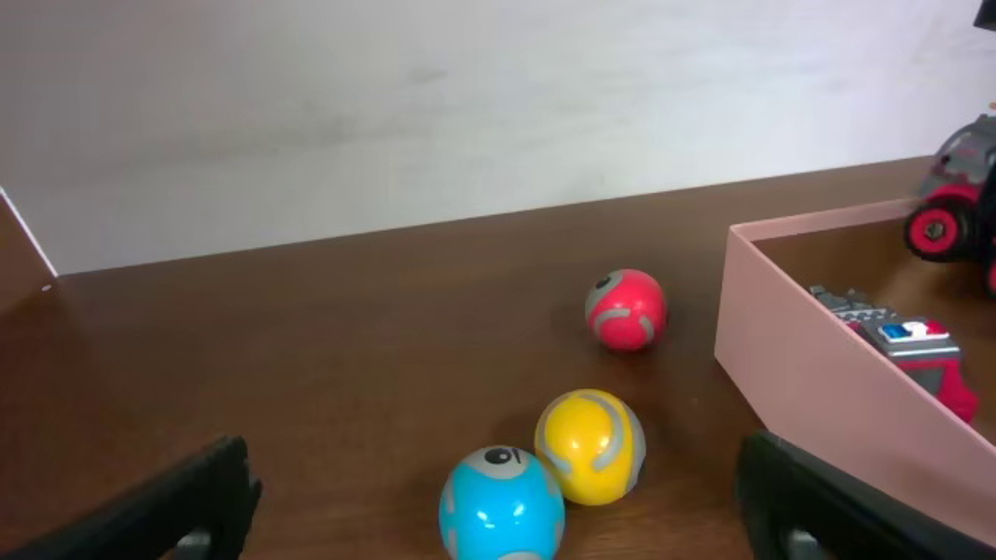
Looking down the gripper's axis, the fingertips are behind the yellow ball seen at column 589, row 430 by 121 mm.
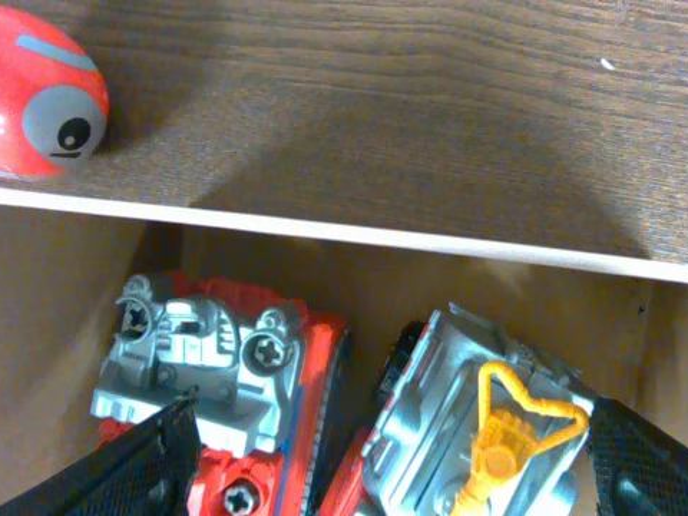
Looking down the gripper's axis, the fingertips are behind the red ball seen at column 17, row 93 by 92 mm.
